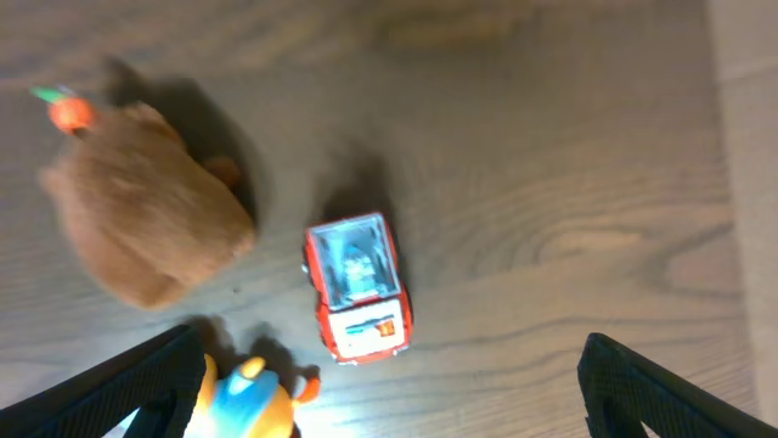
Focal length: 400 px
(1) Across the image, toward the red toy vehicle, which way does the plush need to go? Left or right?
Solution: Right.
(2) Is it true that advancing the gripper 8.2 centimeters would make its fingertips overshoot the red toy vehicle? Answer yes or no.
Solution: No.
